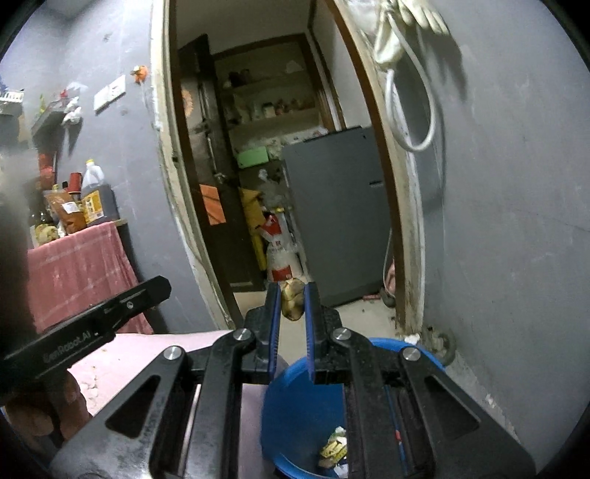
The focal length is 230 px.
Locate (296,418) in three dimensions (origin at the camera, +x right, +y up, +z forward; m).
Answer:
(0.011, -0.339, 0.312)

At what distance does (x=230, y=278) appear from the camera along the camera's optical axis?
157.3 cm

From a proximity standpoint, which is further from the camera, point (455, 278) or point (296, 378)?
point (455, 278)

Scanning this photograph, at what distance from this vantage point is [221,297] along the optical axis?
76.6cm

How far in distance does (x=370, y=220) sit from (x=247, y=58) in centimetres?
184.7

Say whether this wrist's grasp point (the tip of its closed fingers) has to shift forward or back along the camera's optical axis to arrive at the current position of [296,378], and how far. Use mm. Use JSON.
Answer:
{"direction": "forward", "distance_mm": 199}

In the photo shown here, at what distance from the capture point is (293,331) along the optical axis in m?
1.065

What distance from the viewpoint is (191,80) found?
124.0 cm

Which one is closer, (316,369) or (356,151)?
(316,369)

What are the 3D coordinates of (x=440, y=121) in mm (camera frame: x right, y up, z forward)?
(448, 336, 503)

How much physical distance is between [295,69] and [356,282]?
1.836m

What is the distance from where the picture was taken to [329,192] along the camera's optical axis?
3.298 ft

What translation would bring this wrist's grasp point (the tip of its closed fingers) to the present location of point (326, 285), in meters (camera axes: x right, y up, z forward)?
(0.181, -0.221, 0.988)

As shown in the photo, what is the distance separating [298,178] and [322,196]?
13.4 cm

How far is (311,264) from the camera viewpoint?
107.9 centimetres

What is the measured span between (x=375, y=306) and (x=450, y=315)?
456 mm

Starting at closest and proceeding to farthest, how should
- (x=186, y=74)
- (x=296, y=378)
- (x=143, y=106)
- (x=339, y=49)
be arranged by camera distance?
(x=296, y=378) < (x=143, y=106) < (x=339, y=49) < (x=186, y=74)

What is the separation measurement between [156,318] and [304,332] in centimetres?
68.4

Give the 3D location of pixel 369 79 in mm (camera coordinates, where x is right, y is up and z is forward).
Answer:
(263, 518, 593)

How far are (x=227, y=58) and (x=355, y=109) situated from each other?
135.7 centimetres

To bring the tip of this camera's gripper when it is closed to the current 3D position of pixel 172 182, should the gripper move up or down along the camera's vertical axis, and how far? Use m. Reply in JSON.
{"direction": "up", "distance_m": 0.199}

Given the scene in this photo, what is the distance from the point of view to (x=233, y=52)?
60.76 inches

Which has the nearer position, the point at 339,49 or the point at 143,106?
the point at 143,106

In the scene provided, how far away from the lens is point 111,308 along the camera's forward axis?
95mm

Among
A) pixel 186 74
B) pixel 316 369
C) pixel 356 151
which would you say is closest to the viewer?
pixel 316 369

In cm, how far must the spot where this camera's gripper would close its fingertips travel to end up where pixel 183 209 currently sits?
64.1

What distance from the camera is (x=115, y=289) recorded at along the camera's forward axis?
516mm
